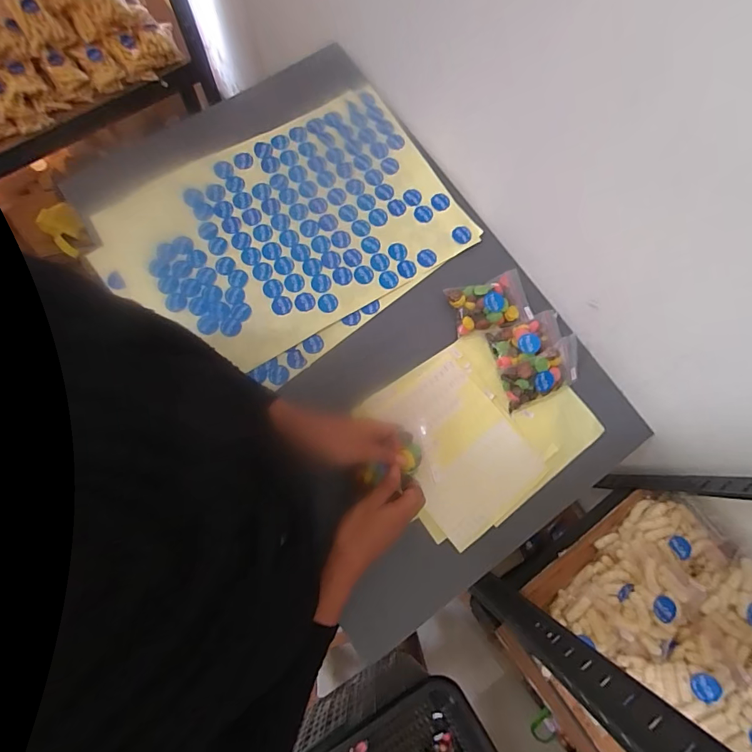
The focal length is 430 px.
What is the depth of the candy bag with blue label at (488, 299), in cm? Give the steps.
Edges: (448, 304), (521, 283)
Actual size: about 10.7 cm
Apparent size = sqrt((521 - 448)^2 + (304 - 283)^2) = 76 px
Distance from the camera = focal length * actual size / apparent size = 430 * 10.7 / 76 = 60.5 cm
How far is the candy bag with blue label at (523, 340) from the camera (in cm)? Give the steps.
Edges: (492, 352), (558, 327)
Actual size: about 9.8 cm
Apparent size = sqrt((558 - 492)^2 + (352 - 327)^2) = 71 px
Distance from the camera = focal length * actual size / apparent size = 430 * 9.8 / 71 = 59.4 cm
